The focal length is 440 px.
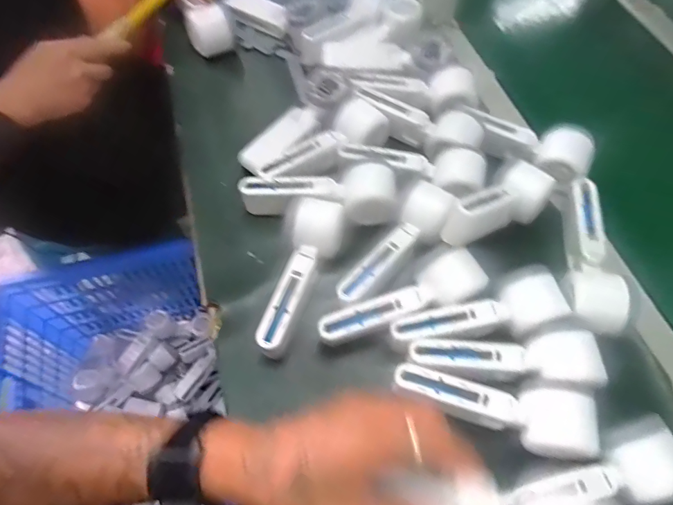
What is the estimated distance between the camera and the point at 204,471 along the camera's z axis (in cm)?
26.6

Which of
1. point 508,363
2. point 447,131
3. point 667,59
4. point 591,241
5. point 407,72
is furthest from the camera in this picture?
point 667,59

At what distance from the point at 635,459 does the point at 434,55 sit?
0.488 m

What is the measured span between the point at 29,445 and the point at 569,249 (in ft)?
1.618

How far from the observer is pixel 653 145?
2.506 feet

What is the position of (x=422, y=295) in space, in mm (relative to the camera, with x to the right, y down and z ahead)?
(81, 41, 409)

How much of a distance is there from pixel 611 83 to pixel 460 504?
2.739ft

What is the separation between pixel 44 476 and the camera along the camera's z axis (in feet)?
0.915

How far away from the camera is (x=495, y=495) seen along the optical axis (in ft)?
0.800

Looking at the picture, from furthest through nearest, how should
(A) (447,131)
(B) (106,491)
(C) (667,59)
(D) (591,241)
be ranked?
(C) (667,59)
(A) (447,131)
(D) (591,241)
(B) (106,491)

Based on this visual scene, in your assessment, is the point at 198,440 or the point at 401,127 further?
the point at 401,127

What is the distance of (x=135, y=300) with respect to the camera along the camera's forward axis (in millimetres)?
962

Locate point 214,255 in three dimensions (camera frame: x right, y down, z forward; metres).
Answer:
(-0.136, 0.005, 0.489)

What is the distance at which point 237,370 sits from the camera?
0.411 metres

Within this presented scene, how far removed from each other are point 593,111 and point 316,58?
0.570 m

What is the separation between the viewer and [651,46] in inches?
29.45

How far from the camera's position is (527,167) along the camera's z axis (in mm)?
469

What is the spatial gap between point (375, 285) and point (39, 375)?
2.519ft

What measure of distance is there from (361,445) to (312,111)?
16.00 inches

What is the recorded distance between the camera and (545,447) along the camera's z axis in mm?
340

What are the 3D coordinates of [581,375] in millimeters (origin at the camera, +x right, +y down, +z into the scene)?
(208, 105, 367)

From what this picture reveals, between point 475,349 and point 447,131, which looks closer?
point 475,349

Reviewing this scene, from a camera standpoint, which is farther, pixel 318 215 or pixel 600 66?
pixel 600 66
